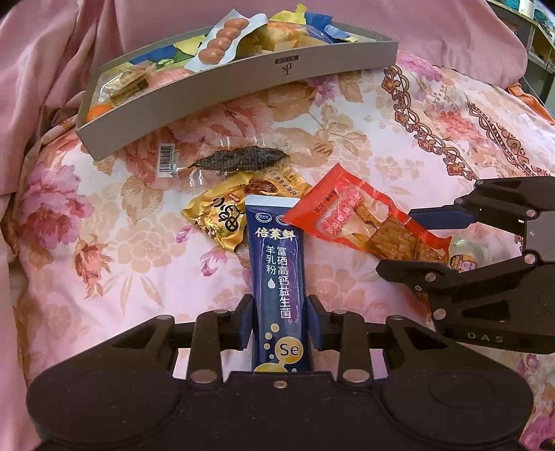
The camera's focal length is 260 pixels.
What depth does the camera see the spot at (x=141, y=319) at? Roughly is fine. 17 cm
From the camera's point of view, is the spot at (x=444, y=277) more than 6.3 cm away? Yes or no? Yes
Camera-to-spot at (x=400, y=290) range? Roughly is fine. 17 cm
Can you tell how far the spot at (x=401, y=304) is from the camera? Roughly is fine. 17 cm
If I drew a straight line from the spot at (x=141, y=319) to the spot at (x=247, y=68), how long would it be? Roughly is fine. 21 cm
Which is further into the scene, the spot at (x=229, y=162) or the spot at (x=247, y=68)? The spot at (x=229, y=162)
Find the depth of the spot at (x=239, y=54). Roughly is fine. 20 cm
Give an estimate of the distance between the spot at (x=239, y=54) and the spot at (x=444, y=277). Roughly is fine. 25 cm
